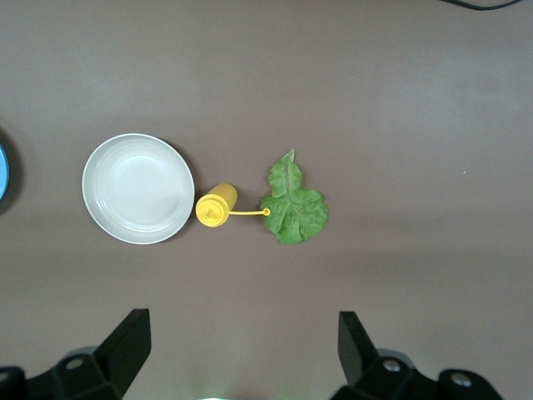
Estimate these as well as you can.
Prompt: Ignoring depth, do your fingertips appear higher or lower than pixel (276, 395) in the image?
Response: higher

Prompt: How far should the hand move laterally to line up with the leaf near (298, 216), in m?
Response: right: 0.070 m

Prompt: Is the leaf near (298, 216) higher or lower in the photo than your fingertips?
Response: higher

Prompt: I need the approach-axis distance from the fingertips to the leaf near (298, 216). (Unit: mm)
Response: about 428 mm

